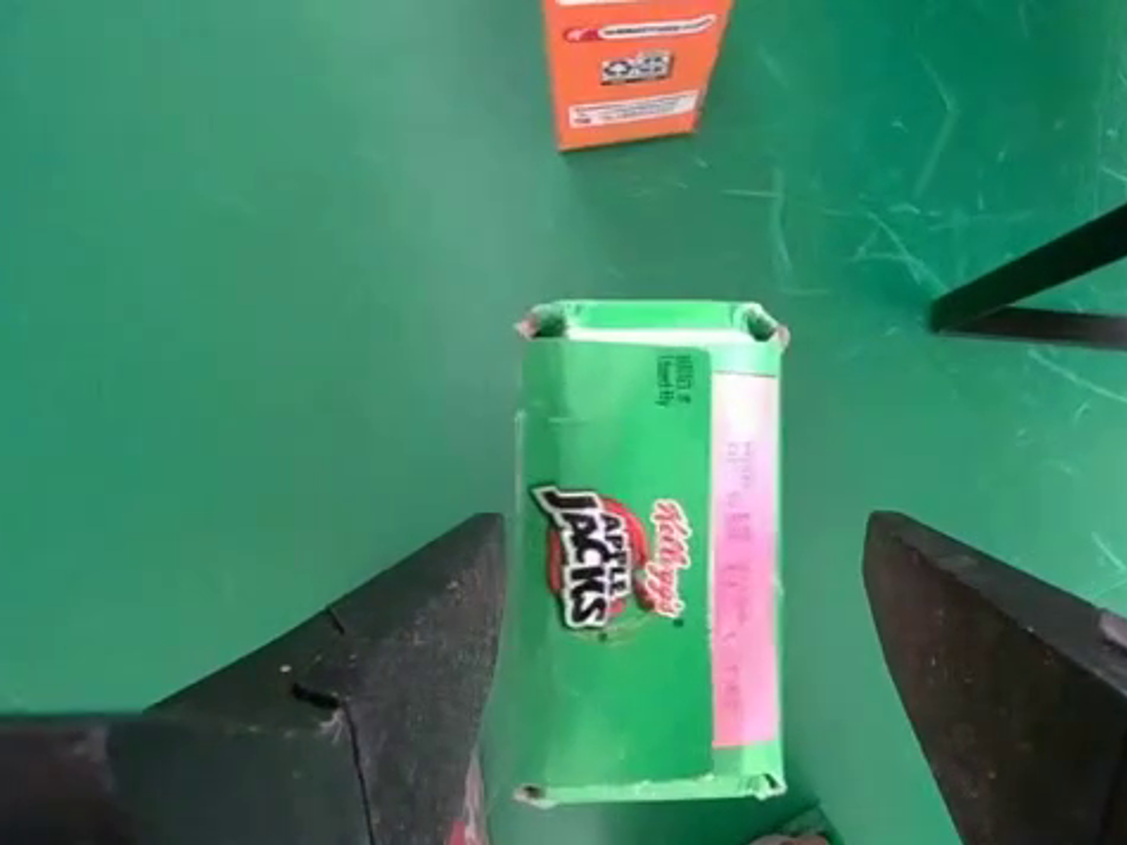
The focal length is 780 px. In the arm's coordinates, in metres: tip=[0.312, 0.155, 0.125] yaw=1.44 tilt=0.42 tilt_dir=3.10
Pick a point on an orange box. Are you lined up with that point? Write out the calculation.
Orange box: pixel (632, 48)
Going straight down, the gripper lands at: (703, 554)
Gap right in the image: about -0.012 m
Gap up in the image: about 0.110 m
Image right, in the arm's axes = (cos(yaw), sin(yaw)) = (cos(1.44), sin(1.44)) = (0.130, 0.991)
Image up, in the arm's axes = (-sin(yaw), cos(yaw)) = (-0.991, 0.130)
Move = gap right * image right + gap up * image up = -0.012 * (0.130, 0.991) + 0.110 * (-0.991, 0.130) = (-0.111, 0.002) m
New position = tip + move = (0.312, 0.155) + (-0.111, 0.002) = (0.201, 0.157) m
Length of the move = sqrt((-0.111)^2 + 0.002^2) = 0.111 m
Lined up (within 0.02 m)? 0.111 >= 0.02, so no
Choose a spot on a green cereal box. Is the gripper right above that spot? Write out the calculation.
Green cereal box: pixel (644, 625)
Going straight down, the gripper lands at: (703, 554)
Gap right in the image: about -0.008 m
Gap up in the image: about -0.008 m
Image right, in the arm's axes = (cos(yaw), sin(yaw)) = (cos(1.44), sin(1.44)) = (0.130, 0.991)
Image up, in the arm's axes = (-sin(yaw), cos(yaw)) = (-0.991, 0.130)
Move = gap right * image right + gap up * image up = -0.008 * (0.130, 0.991) + (-0.008) * (-0.991, 0.130) = (0.007, -0.009) m
New position = tip + move = (0.312, 0.155) + (0.007, -0.009) = (0.319, 0.146) m
Length of the move = sqrt(0.007^2 + (-0.009)^2) = 0.011 m
Lined up (within 0.02 m)? 0.011 < 0.02, so yes
